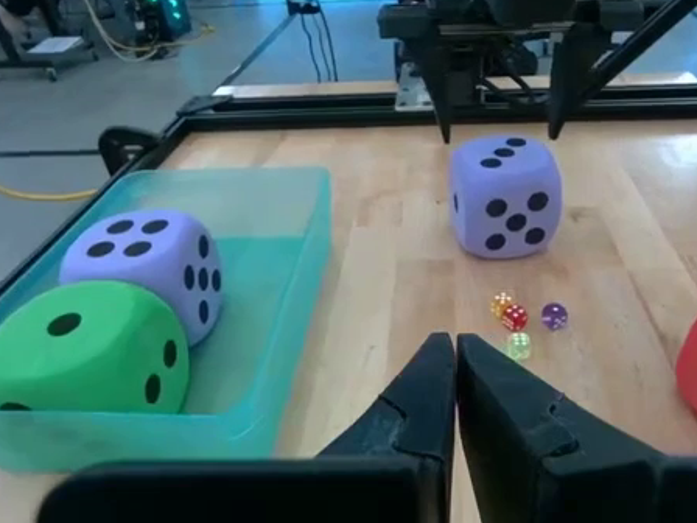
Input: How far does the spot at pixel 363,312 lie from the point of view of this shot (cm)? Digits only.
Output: 38.1
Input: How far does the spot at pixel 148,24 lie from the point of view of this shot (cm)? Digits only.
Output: 439.4
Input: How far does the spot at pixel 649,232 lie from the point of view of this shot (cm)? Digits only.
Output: 41.4
